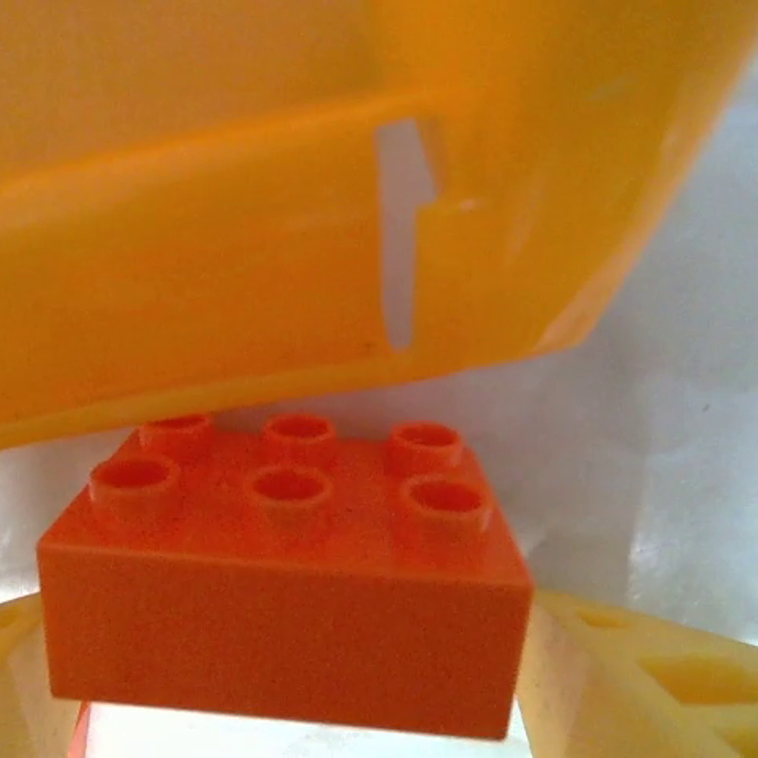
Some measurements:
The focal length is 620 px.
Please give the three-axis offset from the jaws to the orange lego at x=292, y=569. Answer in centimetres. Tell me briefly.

The orange lego at x=292, y=569 is 0.1 cm to the left, 3.2 cm up and 2.4 cm back.

